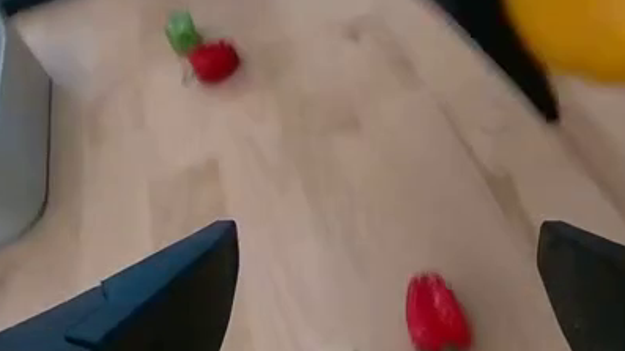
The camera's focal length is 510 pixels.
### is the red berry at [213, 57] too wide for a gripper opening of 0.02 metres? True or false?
True

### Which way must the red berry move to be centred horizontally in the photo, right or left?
Right

